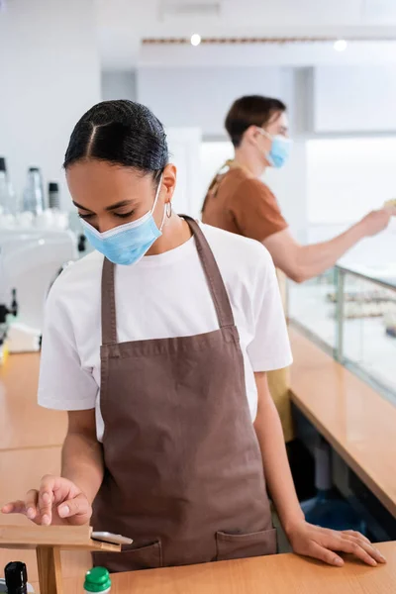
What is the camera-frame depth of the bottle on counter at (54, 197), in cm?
331.4
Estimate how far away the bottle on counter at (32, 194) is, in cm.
341.4
